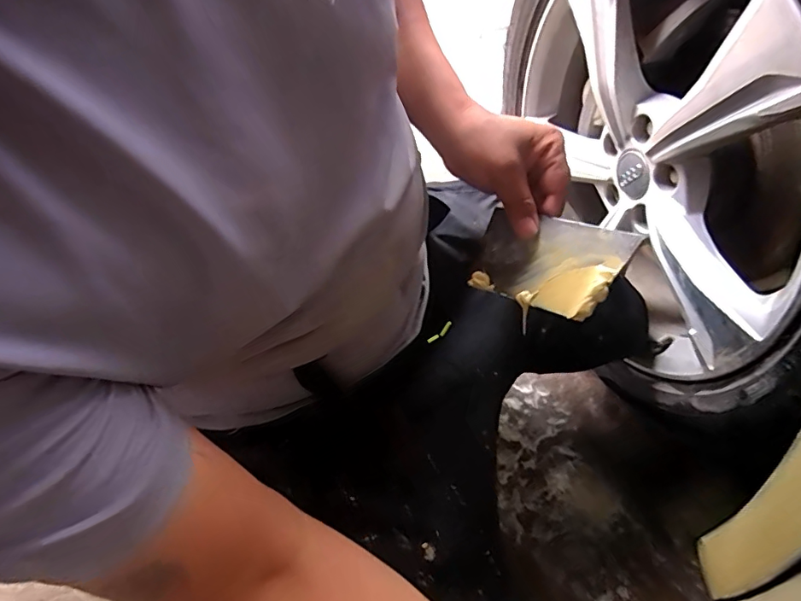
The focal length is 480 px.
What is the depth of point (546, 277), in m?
0.39
